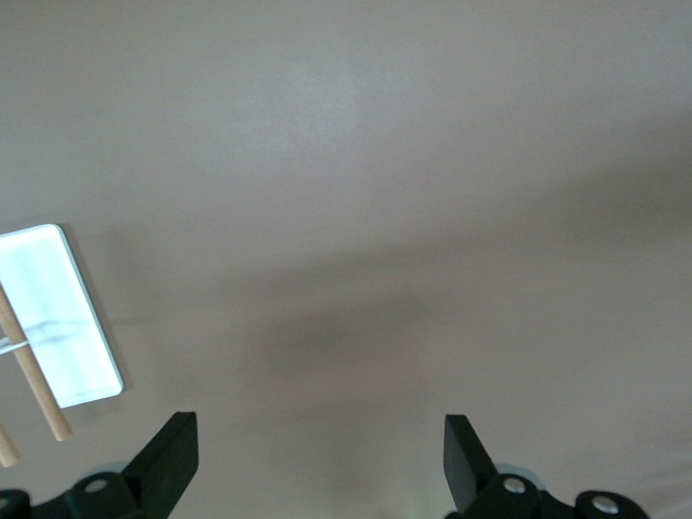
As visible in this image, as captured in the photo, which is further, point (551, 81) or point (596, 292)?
point (596, 292)

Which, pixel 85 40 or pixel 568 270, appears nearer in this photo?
pixel 85 40

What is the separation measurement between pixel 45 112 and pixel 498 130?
1.790 ft

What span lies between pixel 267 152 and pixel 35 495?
0.59 metres

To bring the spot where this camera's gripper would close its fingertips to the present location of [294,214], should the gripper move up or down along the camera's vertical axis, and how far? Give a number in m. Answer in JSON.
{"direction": "up", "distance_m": 0.125}

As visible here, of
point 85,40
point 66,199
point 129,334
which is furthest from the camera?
point 129,334

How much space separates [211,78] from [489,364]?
514 mm

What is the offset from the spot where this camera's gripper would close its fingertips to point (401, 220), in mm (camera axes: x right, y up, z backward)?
(77, 118, -369)

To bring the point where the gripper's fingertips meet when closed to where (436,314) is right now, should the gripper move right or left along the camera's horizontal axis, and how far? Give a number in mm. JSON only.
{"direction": "right", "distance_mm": 127}

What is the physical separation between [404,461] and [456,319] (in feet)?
0.74

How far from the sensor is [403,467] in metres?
0.61

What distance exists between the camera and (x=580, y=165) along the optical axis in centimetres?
52.7

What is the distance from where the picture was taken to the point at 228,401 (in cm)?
57.8

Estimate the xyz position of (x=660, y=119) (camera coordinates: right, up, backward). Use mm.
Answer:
(387, 180, -517)

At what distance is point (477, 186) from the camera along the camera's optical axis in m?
0.53

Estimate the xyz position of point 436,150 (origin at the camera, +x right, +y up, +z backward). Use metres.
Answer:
(0.107, 0.140, -0.517)

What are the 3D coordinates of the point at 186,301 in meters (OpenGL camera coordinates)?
(-0.213, -0.048, -0.546)

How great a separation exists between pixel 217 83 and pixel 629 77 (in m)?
0.50

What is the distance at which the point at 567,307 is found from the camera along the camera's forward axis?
1.856ft

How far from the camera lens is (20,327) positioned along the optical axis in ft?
1.48

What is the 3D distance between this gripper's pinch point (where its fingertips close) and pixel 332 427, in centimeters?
46.0

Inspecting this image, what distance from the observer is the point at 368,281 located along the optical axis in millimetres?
549

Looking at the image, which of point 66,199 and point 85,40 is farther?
point 66,199

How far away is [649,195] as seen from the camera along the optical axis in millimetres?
537

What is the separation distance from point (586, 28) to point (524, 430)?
0.53 meters

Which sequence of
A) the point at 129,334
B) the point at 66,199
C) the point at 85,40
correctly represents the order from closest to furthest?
the point at 85,40 → the point at 66,199 → the point at 129,334

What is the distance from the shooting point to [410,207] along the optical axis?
0.53 m
